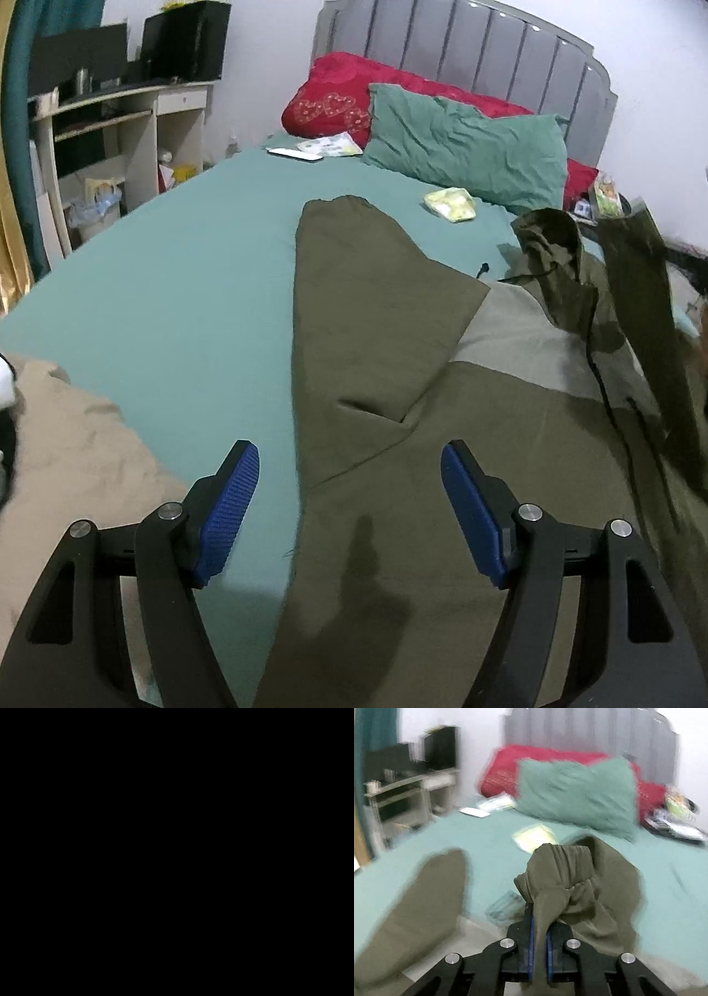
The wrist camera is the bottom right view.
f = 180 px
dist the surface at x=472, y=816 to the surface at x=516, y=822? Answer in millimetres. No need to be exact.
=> 265 mm
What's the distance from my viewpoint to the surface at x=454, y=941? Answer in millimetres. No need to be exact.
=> 253 mm
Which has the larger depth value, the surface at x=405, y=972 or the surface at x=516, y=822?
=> The surface at x=516, y=822
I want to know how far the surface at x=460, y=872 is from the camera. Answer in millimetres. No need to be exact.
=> 433 mm
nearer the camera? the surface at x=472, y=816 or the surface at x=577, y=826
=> The surface at x=577, y=826
